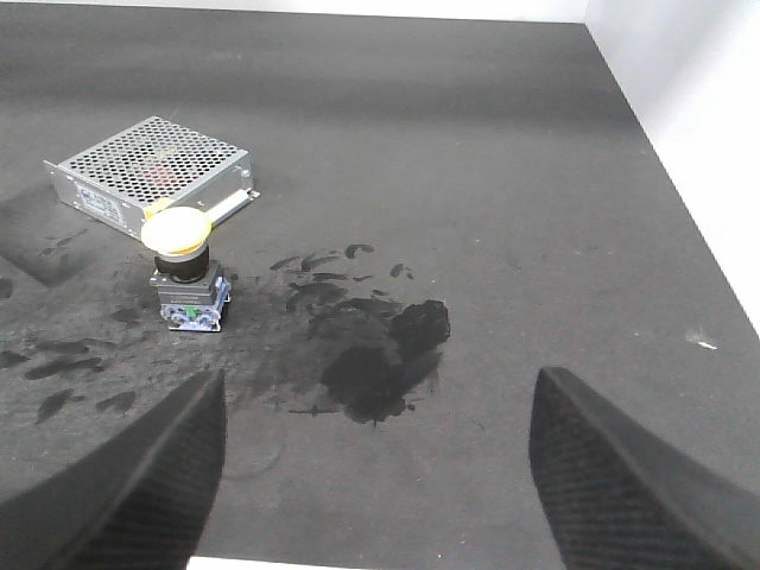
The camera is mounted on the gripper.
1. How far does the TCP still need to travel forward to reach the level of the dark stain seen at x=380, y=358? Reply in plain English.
Roughly 219 mm ahead of the tips.
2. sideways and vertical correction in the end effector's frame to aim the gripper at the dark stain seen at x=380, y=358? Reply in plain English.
It's 3 mm to the right and 114 mm down in the gripper's frame.
